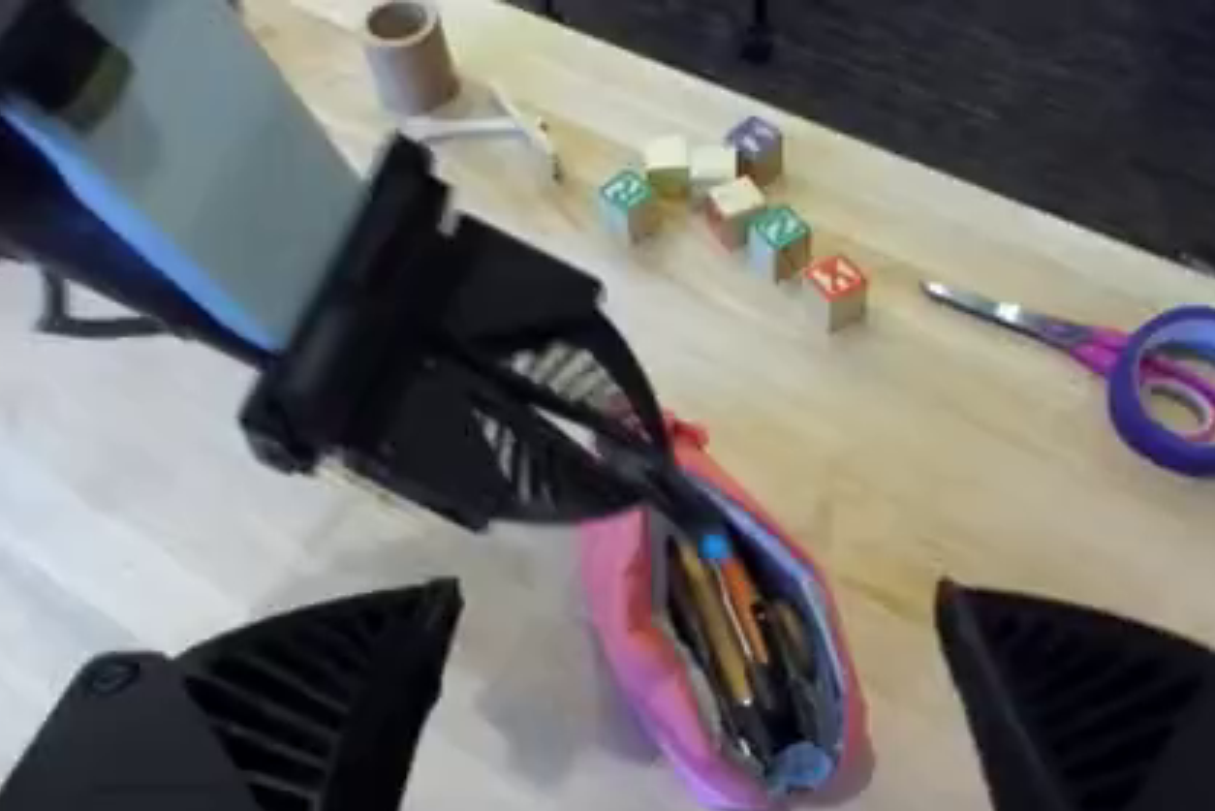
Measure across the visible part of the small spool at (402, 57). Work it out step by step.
True size: about 5.6 cm
Endpoints: (370, 68), (445, 45)
Apparent size = sqrt((445 - 370)^2 + (68 - 45)^2) = 78 px
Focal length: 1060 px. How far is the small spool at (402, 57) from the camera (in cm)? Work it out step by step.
Distance from the camera = focal length * true size / apparent size = 1060 * 5.6 / 78 = 76.1 cm
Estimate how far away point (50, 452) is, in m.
0.654
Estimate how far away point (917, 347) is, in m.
0.664
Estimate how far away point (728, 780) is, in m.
0.494
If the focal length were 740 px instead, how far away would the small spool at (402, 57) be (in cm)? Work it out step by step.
Distance from the camera = focal length * true size / apparent size = 740 * 5.6 / 78 = 53.1 cm
